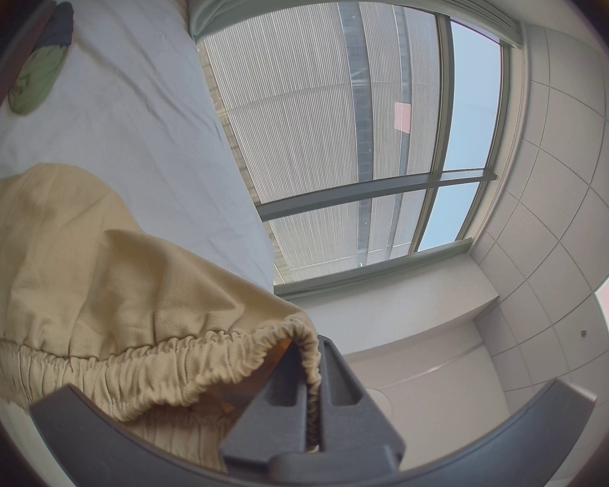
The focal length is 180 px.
Give an estimate of the distance between pixel (271, 123) and pixel (217, 164). Report lengths in cm.
52 cm
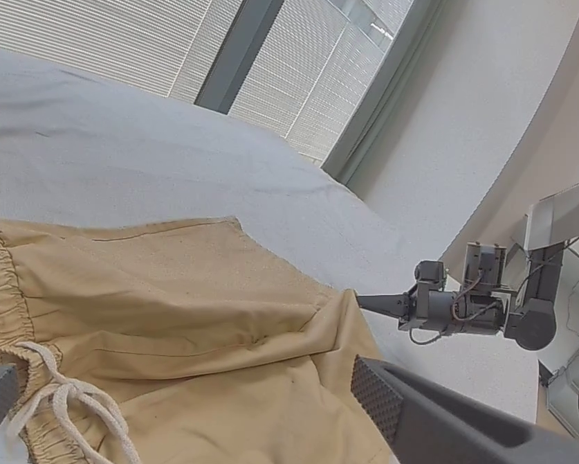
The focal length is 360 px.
Give an estimate of the distance between pixel (436, 245) and pixel (292, 409). Report lengths in cm.
199 cm
